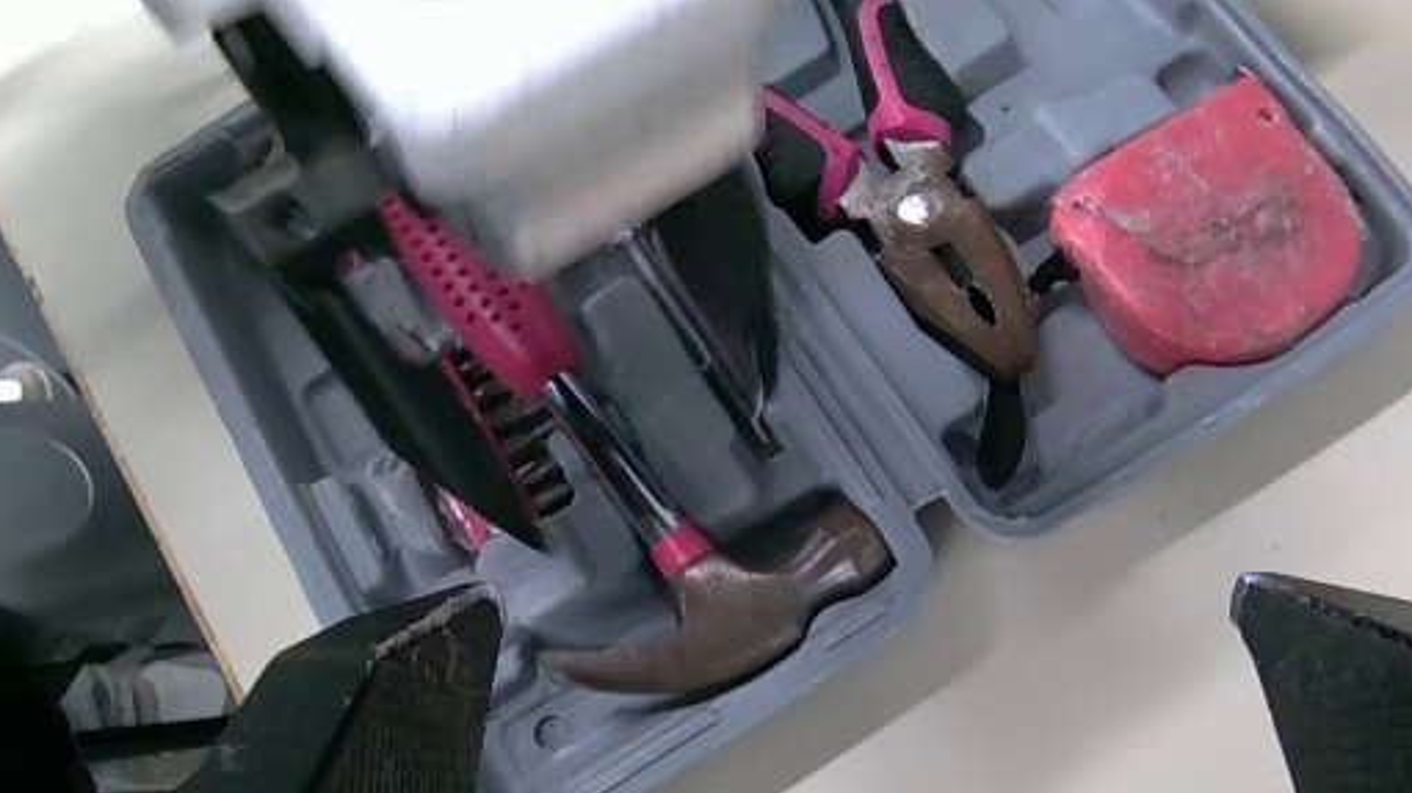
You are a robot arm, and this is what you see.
the hammer camera distance ... 8.9 inches.
the pliers range from camera ... 9.6 inches.
the red-pink tape measure est. width ... 2.3 inches.
